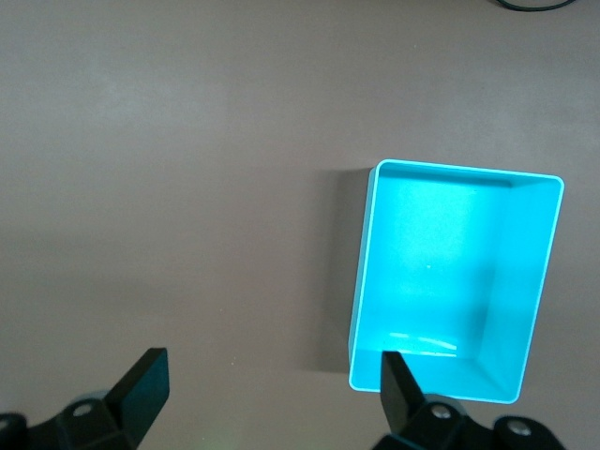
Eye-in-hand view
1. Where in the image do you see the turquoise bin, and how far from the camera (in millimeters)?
column 469, row 171, 464 millimeters
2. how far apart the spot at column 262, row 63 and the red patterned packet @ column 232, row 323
Not in view
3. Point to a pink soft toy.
Can't see any pink soft toy
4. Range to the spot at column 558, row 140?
About 542 millimeters
